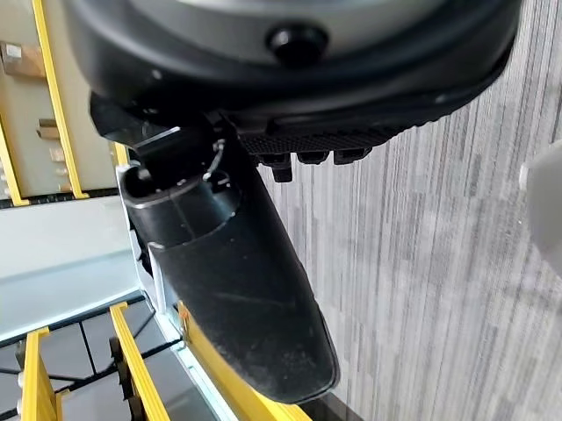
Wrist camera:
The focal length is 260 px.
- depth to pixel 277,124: 0.061 m.
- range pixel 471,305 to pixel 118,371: 1.505 m.
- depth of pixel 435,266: 0.613 m.
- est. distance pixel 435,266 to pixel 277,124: 0.674 m.
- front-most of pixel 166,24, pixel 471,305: Pixel 166,24.
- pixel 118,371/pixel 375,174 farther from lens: Pixel 118,371.
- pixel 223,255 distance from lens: 0.070 m.
